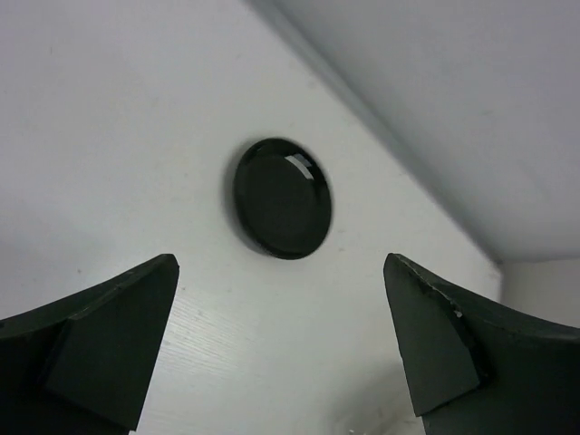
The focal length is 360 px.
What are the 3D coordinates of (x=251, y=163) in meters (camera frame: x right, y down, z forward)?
(-0.045, -0.065, 0.391)

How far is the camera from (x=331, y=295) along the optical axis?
0.459 metres

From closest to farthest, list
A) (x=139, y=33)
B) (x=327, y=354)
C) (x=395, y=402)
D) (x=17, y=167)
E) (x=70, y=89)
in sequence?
(x=17, y=167), (x=70, y=89), (x=139, y=33), (x=327, y=354), (x=395, y=402)

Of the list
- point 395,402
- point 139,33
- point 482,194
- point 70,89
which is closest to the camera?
point 70,89

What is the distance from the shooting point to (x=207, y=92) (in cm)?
37.9

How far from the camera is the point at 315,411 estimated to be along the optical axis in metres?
0.423

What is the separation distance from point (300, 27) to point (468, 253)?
52.6 cm

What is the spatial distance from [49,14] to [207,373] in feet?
1.141

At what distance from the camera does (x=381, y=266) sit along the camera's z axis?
529mm

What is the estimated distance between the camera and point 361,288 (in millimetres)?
496

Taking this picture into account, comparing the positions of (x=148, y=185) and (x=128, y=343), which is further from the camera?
(x=148, y=185)

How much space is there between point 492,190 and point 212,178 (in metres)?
0.580

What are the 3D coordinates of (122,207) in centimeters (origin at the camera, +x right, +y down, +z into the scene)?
(-15.1, -1.4, 31.3)

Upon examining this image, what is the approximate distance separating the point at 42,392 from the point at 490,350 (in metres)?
0.090

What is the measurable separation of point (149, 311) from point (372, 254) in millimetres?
434

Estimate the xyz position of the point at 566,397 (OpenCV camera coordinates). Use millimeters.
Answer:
(43, 27, 55)

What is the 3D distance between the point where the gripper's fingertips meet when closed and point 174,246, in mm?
216

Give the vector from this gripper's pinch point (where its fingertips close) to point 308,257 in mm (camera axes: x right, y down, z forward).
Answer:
(26, 28, 293)

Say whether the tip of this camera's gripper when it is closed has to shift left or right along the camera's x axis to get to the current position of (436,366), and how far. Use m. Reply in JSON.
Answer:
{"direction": "right", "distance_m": 0.045}

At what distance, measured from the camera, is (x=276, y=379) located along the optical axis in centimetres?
39.4

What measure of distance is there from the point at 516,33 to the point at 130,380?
54.9cm

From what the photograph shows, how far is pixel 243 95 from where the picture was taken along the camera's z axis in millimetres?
407

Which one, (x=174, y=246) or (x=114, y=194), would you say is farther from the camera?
(x=174, y=246)

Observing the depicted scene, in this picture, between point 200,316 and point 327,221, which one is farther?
point 327,221

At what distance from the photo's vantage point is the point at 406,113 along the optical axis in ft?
1.965

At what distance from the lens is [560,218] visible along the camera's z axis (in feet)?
2.314

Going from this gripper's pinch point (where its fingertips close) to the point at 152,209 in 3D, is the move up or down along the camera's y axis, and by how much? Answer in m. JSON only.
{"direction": "up", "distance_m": 0.028}
